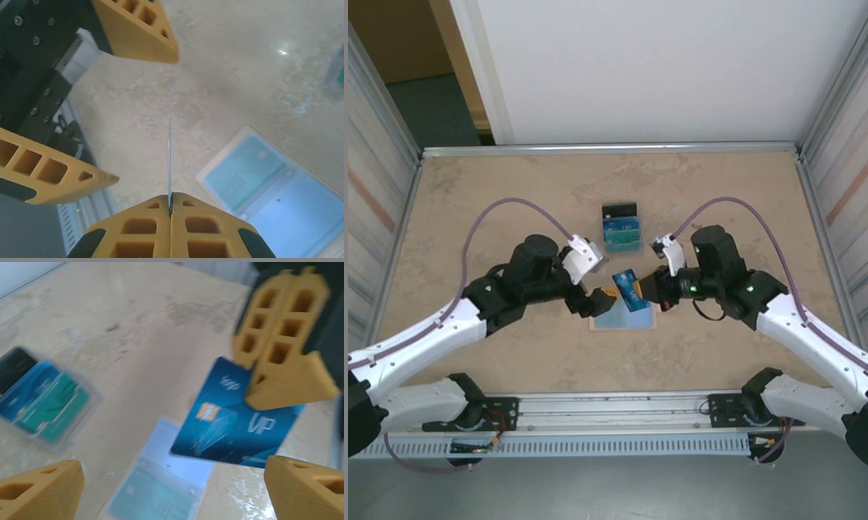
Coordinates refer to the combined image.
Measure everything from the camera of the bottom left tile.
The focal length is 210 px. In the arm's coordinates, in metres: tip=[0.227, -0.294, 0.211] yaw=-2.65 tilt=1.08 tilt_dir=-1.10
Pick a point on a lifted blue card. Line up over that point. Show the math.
Lifted blue card: at (236, 423)
Going straight down, the gripper lands at: (165, 512)
Error right in the image ≈ 0.036 m
Error up in the image ≈ 0.024 m
Image right, in the arm's axes = (cos(yaw), sin(yaw)) = (cos(-2.65), sin(-2.65)) = (-0.882, -0.472)
Image up, in the arm's axes = (-sin(yaw), cos(yaw)) = (0.472, -0.882)
Move = error right × image right + error up × image up = 0.036 × (-0.882, -0.472) + 0.024 × (0.472, -0.882) = (-0.020, -0.038) m
New position = tip + move = (0.227, -0.294) + (-0.020, -0.038) = (0.207, -0.332) m
Length of the move = √((-0.020)² + (-0.038)²) = 0.043 m
Lined up before moving (within 0.02 m)? 0.043 ≥ 0.02, so no
